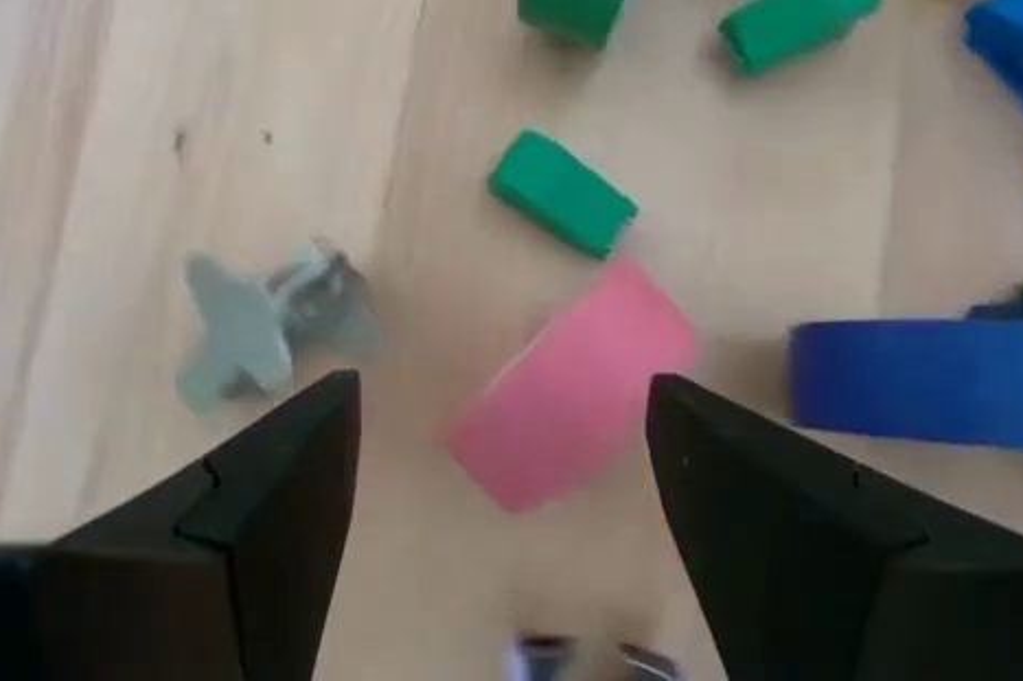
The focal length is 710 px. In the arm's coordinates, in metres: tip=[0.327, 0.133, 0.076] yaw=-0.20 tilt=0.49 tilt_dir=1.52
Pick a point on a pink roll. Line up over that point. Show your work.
Pink roll: at (553, 421)
Going straight down, the gripper lands at: (513, 399)
Offset right in the picture ≈ 0.008 m
Offset up in the picture ≈ -0.004 m
Picture right, in the arm's axes = (cos(yaw), sin(yaw)) = (cos(-0.20), sin(-0.20)) = (0.980, -0.199)
Picture up, in the arm's axes = (-sin(yaw), cos(yaw)) = (0.199, 0.980)
Move = offset right × picture right + offset up × picture up = 0.008 × (0.980, -0.199) + (-0.004) × (0.199, 0.980) = (0.007, -0.006) m
New position = tip + move = (0.327, 0.133) + (0.007, -0.006) = (0.334, 0.127) m
Distance to move = √(0.007² + (-0.006)²) = 0.009 m
Lined up to begin with (within 0.02 m)? 0.009 < 0.02, so yes
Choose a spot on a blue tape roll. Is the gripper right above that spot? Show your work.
Blue tape roll: at (947, 382)
Going straight down, the gripper lands at: (513, 399)
Offset right in the picture ≈ 0.086 m
Offset up in the picture ≈ 0.004 m
Picture right, in the arm's axes = (cos(yaw), sin(yaw)) = (cos(-0.20), sin(-0.20)) = (0.980, -0.199)
Picture up, in the arm's axes = (-sin(yaw), cos(yaw)) = (0.199, 0.980)
Move = offset right × picture right + offset up × picture up = 0.086 × (0.980, -0.199) + 0.004 × (0.199, 0.980) = (0.085, -0.013) m
New position = tip + move = (0.327, 0.133) + (0.085, -0.013) = (0.412, 0.120) m
Distance to move = √(0.085² + (-0.013)²) = 0.086 m
Lined up (within 0.02 m)? 0.086 ≥ 0.02, so no
